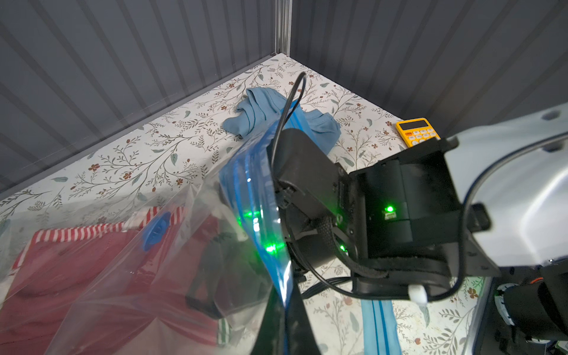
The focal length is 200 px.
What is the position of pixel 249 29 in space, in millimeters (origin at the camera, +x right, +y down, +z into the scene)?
(-102, -409, 590)

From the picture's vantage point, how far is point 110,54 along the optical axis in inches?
15.72

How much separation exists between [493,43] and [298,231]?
0.53m

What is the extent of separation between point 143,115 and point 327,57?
0.55 meters

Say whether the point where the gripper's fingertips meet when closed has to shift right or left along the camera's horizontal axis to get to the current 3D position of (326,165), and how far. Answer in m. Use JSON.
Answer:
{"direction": "right", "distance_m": 0.029}

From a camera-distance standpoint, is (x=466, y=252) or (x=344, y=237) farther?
(x=344, y=237)

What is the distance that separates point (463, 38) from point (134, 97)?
0.72 metres

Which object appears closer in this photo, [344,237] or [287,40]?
[344,237]

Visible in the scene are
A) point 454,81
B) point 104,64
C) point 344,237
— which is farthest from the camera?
point 454,81

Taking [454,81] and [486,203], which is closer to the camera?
[486,203]

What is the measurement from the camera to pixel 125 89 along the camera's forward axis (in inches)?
17.69

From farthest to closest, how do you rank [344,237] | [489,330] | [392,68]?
[392,68]
[489,330]
[344,237]

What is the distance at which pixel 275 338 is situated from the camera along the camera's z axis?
6.3 centimetres

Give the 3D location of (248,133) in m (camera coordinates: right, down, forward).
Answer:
(-0.079, -0.092, 0.452)

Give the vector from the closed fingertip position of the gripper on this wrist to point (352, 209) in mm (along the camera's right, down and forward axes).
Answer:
(51, -28, 52)

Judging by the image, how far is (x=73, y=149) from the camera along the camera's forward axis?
438 millimetres

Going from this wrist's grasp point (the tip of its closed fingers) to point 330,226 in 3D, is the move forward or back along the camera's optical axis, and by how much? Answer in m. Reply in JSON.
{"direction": "forward", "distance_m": 0.026}

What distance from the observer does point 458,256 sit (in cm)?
9.7

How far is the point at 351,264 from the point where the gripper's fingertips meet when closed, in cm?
4.9

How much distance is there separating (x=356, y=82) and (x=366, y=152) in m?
0.26

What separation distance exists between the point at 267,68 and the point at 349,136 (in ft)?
1.12

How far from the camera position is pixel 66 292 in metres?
0.27

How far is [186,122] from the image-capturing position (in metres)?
0.49

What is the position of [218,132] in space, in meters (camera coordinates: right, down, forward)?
(-0.155, -0.097, 0.474)

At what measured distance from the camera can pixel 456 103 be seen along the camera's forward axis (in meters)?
0.46

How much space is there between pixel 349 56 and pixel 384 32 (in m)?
0.10

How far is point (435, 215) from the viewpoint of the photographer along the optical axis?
0.357ft
